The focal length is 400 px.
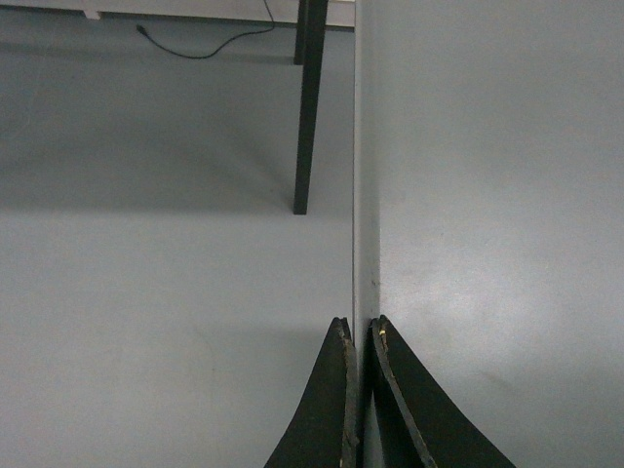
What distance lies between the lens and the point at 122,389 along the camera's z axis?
2.866 ft

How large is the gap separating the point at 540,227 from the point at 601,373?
44mm

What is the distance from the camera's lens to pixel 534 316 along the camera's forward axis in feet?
0.365

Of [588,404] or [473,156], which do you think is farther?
[473,156]

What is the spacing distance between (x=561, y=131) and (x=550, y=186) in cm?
2.3

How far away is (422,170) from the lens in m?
0.123

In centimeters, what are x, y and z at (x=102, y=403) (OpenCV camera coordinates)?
(-47.9, 35.1, 86.0)

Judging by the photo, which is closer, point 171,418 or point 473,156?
point 473,156

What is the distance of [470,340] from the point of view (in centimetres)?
10.7

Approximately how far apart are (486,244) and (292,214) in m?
0.974

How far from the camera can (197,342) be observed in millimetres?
925

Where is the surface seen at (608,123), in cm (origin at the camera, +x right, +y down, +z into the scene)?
(10.2, -4.3, 13.9)

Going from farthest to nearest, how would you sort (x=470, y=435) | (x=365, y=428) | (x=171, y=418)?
(x=171, y=418) > (x=365, y=428) > (x=470, y=435)

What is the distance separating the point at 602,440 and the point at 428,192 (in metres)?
0.080

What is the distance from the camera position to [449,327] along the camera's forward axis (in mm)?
107

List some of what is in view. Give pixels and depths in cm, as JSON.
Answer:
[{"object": "tray", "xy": [487, 195], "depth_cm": 12.3}, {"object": "leg", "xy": [307, 117], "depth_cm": 83.1}]

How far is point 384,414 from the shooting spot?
0.082 metres

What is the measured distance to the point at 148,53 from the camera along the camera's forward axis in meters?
1.273
